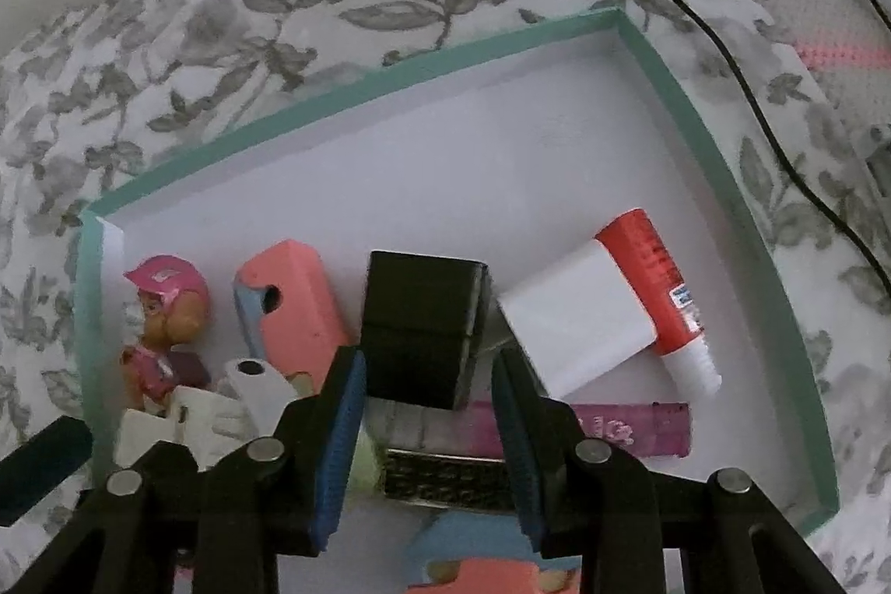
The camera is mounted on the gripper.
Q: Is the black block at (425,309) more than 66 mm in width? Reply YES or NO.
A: NO
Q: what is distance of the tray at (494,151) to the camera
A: 208 mm
